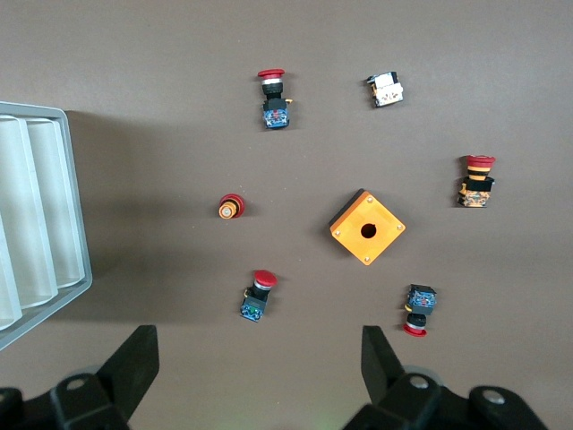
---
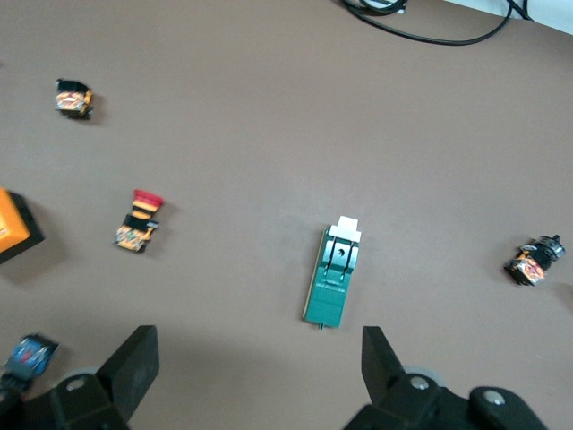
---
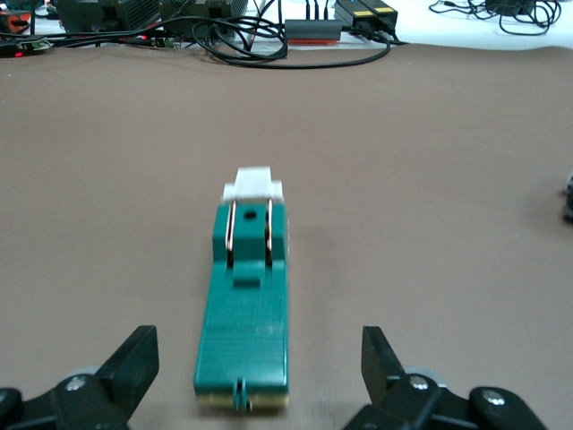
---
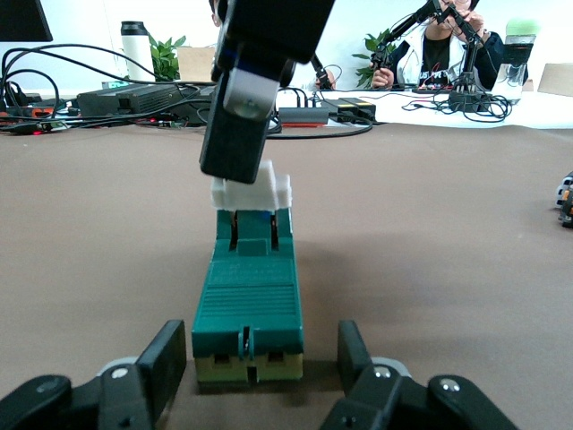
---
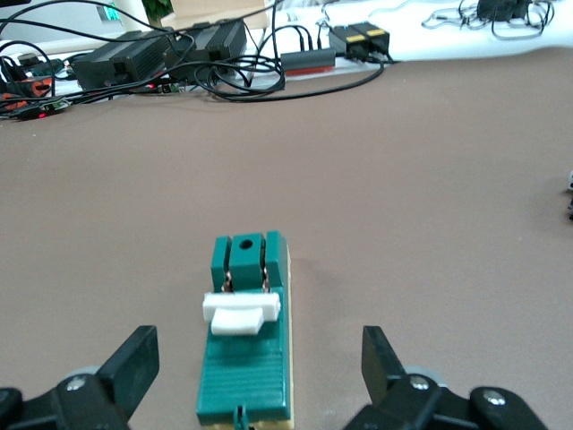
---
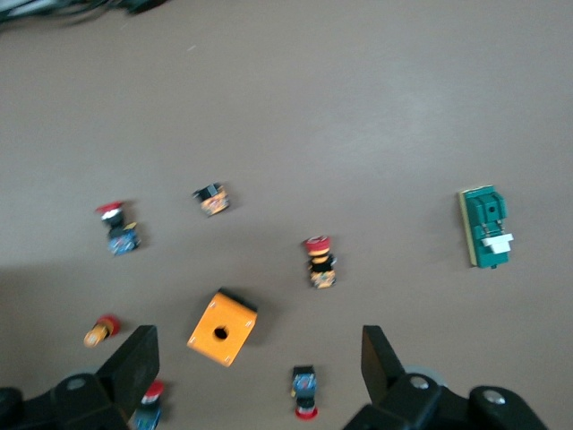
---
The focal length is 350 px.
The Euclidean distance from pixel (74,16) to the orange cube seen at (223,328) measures 51 cm.
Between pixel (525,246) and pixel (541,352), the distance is 18 cm.
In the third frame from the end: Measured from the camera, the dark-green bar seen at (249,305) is 15 cm away.
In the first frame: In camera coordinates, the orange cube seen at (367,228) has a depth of 50 cm.
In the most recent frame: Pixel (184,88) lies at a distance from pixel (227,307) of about 34 cm.
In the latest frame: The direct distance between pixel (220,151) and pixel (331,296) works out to 29 cm.
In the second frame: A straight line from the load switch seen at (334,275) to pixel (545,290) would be 30 cm long.
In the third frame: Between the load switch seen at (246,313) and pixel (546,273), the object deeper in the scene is pixel (546,273).
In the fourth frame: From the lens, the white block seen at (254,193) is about 19 cm away.
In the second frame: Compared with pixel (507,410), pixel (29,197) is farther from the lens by 36 cm.
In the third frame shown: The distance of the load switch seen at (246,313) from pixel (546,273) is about 20 cm.
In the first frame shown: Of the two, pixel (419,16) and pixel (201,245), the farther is pixel (201,245).
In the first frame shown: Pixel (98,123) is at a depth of 52 cm.
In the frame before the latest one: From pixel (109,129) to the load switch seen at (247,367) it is 46 cm.
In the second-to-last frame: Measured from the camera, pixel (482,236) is 26 cm away.
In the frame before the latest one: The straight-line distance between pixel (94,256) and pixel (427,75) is 50 cm.
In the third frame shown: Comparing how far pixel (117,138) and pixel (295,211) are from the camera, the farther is pixel (117,138).
